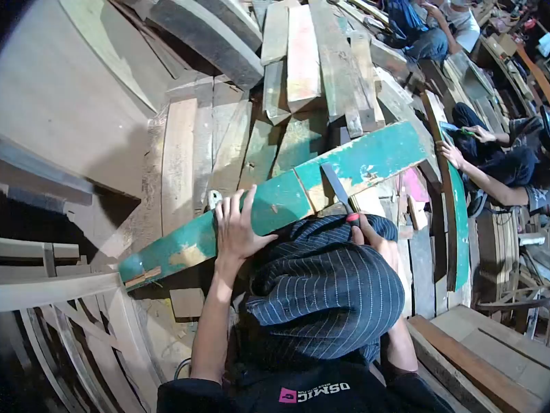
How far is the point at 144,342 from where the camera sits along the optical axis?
20.39 inches

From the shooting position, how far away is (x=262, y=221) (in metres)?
0.425

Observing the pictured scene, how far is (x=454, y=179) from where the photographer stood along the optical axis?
2.083 feet

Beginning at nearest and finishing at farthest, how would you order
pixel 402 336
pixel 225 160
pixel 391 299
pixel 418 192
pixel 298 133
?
pixel 391 299 → pixel 402 336 → pixel 298 133 → pixel 225 160 → pixel 418 192

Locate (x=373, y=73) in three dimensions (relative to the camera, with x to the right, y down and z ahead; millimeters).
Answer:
(380, -528, 648)

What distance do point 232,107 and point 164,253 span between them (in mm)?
553

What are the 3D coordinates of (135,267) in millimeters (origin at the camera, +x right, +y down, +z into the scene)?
(-407, 176, 500)

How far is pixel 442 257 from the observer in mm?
707

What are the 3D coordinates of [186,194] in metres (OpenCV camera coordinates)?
(-0.264, -0.035, 0.593)

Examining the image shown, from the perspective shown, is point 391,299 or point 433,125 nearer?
point 391,299

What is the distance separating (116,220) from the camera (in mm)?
577

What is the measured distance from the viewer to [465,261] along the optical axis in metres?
0.579

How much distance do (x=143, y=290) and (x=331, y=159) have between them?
2.142 ft

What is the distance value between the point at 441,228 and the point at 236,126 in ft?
3.198

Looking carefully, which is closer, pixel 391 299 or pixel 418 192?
pixel 391 299

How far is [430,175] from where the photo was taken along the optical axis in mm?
719

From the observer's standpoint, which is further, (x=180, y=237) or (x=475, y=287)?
(x=475, y=287)

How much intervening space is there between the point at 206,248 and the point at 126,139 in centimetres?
46.5

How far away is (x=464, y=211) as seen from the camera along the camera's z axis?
615 millimetres

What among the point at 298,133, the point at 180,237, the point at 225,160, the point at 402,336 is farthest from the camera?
the point at 225,160

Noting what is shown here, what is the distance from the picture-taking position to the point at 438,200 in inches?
29.70

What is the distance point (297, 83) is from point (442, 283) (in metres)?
0.993

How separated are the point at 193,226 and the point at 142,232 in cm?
27.8
